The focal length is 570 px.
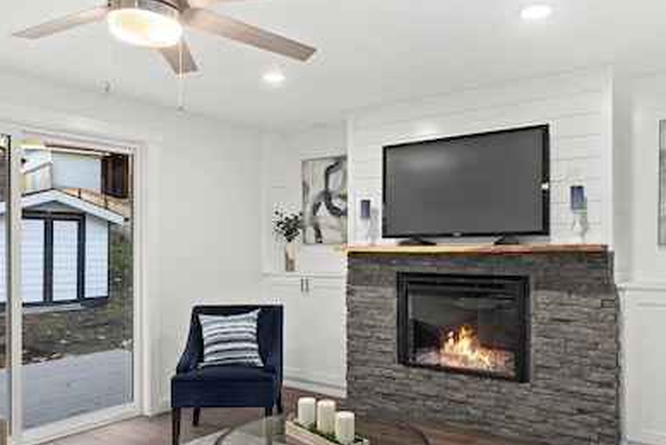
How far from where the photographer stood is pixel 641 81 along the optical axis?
3.69 metres

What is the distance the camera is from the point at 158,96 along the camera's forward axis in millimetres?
4229

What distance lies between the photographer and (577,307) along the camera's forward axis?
11.6 ft

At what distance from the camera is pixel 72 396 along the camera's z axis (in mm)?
4105

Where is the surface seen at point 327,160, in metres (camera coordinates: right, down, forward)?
(-0.05, -0.57, 5.32)

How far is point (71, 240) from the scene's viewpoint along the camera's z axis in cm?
412

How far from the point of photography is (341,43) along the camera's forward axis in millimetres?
3136

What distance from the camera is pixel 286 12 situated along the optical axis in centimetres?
271

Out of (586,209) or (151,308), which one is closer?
(586,209)

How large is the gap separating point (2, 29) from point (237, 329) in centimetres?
222

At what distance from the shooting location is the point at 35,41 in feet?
10.2

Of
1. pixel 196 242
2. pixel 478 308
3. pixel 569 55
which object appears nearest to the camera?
pixel 569 55

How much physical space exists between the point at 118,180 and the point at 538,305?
3.17 m

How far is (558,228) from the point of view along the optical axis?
12.1 feet

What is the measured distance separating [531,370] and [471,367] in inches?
17.3

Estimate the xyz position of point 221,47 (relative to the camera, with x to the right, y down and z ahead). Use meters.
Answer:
(-0.62, -0.97, 3.24)

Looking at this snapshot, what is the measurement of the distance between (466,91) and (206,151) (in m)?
2.21

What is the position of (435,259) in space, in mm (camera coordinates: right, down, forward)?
(750, 273, 4153)

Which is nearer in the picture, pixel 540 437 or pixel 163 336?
pixel 540 437

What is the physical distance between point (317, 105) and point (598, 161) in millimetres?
2069

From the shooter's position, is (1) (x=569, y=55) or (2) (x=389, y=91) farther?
(2) (x=389, y=91)

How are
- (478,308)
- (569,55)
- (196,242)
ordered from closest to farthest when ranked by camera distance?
(569,55) → (478,308) → (196,242)

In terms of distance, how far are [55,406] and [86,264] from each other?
102 cm
